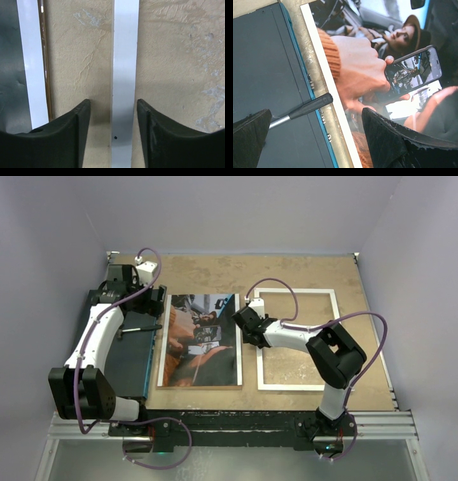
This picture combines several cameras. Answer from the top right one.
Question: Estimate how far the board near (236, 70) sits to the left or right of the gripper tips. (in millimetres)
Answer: Roughly 146 millimetres to the left for the board near (236, 70).

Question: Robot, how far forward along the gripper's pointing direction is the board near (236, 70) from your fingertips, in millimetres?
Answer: Roughly 115 millimetres.

